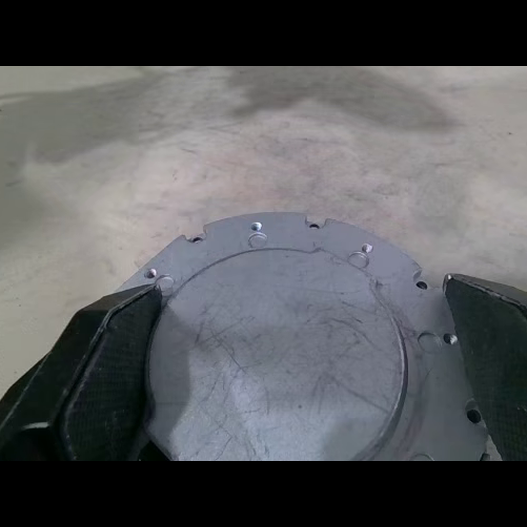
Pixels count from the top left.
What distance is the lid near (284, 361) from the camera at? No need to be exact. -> 0.09 meters.
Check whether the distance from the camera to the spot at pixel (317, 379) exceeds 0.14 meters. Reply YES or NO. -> NO.
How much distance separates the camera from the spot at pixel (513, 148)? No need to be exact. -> 0.16 meters.
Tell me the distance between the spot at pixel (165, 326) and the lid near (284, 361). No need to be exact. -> 0.03 meters.
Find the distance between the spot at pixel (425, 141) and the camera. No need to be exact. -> 0.17 meters.
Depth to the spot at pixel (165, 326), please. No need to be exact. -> 0.09 meters.
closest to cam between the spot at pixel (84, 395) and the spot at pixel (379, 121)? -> The spot at pixel (84, 395).
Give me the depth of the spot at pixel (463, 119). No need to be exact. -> 0.17 meters.
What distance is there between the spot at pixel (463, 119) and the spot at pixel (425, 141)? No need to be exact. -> 0.02 meters.
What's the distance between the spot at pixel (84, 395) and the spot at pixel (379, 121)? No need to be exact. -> 0.16 meters.
